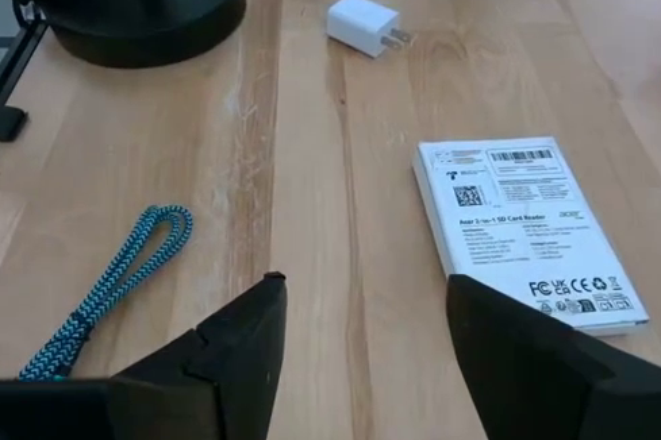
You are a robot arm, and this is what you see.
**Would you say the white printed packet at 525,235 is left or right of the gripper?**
Right

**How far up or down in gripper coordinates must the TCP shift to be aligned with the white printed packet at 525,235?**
3.1cm down

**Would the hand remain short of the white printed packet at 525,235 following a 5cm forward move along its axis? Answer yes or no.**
Yes

